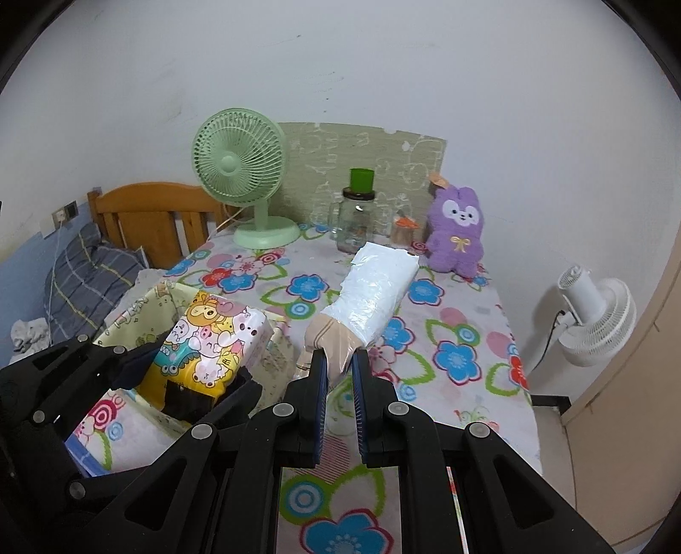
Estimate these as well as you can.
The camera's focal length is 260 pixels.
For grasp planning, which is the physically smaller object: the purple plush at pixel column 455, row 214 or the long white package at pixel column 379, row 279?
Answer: the long white package
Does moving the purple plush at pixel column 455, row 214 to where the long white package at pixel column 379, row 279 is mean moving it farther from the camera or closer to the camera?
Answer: closer
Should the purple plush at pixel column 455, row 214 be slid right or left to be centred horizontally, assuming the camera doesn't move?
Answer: left
